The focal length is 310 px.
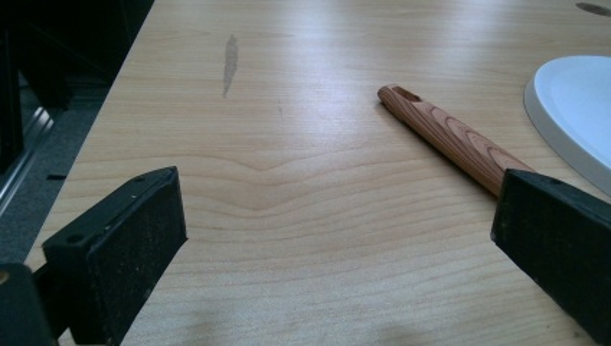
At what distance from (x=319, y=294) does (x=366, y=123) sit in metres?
0.113

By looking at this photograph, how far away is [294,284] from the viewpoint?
4.77 inches

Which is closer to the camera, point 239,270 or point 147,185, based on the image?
point 147,185

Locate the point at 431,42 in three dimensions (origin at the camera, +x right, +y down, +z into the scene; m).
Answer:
(0.116, -0.121, 0.287)

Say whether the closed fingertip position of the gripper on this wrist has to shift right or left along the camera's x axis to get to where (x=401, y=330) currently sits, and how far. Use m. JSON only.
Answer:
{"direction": "right", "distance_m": 0.025}

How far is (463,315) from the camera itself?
118mm

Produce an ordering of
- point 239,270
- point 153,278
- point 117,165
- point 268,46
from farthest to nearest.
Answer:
point 268,46, point 117,165, point 239,270, point 153,278

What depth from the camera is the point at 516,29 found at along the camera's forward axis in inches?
13.16

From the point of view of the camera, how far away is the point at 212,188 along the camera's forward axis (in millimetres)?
150

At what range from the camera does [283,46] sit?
255 mm

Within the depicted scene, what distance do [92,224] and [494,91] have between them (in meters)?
0.266

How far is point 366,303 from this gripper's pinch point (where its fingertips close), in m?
0.044

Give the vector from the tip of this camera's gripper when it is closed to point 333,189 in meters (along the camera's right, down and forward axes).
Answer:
(0.004, 0.001, 0.042)

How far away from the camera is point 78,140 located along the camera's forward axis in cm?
106.3

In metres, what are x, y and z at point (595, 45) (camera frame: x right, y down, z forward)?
(0.302, -0.133, 0.324)

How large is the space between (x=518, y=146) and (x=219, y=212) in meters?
0.181

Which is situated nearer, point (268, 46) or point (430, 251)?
point (430, 251)

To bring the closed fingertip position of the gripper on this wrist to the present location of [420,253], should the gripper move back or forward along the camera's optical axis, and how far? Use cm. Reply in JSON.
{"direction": "forward", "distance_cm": 2.1}

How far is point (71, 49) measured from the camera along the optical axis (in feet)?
3.481

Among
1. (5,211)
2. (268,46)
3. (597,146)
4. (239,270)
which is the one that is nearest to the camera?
(239,270)

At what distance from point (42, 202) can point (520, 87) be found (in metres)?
1.121

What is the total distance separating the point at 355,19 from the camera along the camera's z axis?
0.308 meters

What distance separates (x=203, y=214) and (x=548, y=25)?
0.431m

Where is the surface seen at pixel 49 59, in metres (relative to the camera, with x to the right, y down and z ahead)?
(-0.896, -0.397, 1.086)

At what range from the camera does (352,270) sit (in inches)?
5.01

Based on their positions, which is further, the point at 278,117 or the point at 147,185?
the point at 278,117

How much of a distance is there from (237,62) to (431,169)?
156mm
